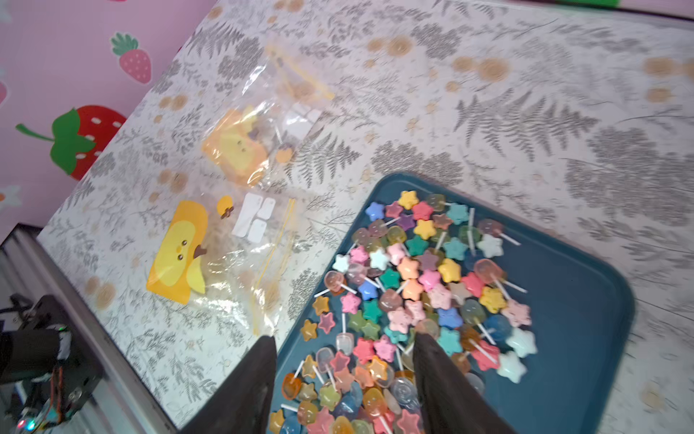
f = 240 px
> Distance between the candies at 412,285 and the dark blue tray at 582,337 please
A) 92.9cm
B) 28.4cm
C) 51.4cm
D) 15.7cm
D) 15.7cm
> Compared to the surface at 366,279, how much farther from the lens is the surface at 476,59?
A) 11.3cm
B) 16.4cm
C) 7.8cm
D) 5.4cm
C) 7.8cm
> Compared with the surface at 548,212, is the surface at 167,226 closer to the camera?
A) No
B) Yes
A) No
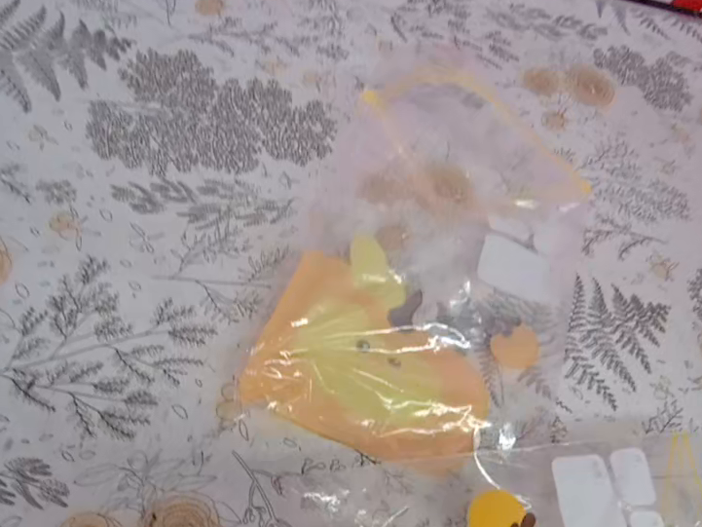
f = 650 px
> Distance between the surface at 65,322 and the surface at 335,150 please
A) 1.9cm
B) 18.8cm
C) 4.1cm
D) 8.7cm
B) 18.8cm
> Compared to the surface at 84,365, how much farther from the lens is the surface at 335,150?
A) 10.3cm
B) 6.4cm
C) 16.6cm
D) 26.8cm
A) 10.3cm
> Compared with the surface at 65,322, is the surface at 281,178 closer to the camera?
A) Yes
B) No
B) No
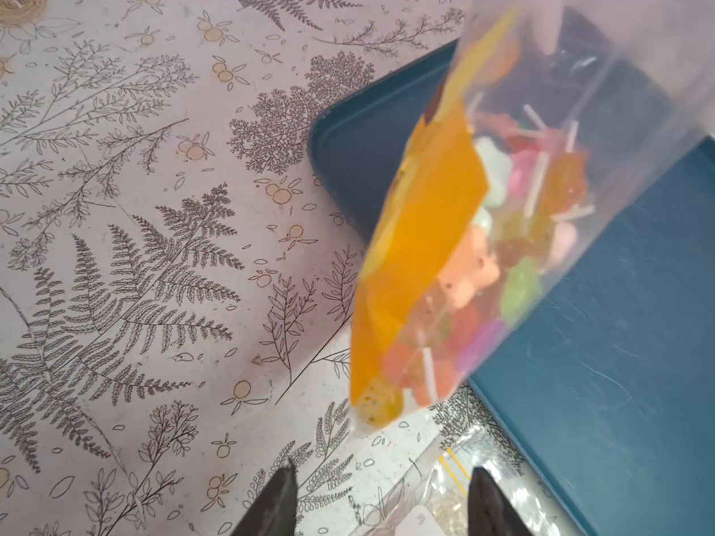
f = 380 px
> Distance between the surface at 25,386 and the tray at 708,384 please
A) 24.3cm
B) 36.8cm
B) 36.8cm
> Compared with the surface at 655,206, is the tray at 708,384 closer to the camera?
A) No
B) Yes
B) Yes
